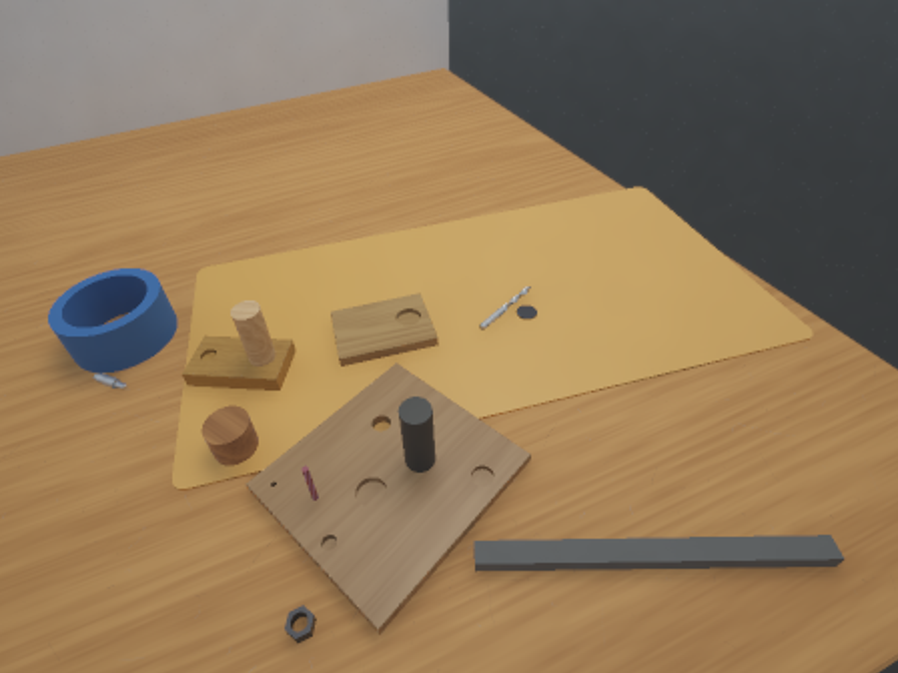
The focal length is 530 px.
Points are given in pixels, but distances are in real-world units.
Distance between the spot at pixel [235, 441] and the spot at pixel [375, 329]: 163 mm
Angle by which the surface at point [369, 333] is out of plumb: 90°
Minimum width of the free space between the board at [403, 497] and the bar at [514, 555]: 9 mm
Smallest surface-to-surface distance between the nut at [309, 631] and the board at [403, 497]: 20 mm
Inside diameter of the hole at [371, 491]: 23 mm
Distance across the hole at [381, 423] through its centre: 15 mm
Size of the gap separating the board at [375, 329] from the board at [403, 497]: 17 mm
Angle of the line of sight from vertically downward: 45°
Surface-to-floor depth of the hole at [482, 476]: 4 mm
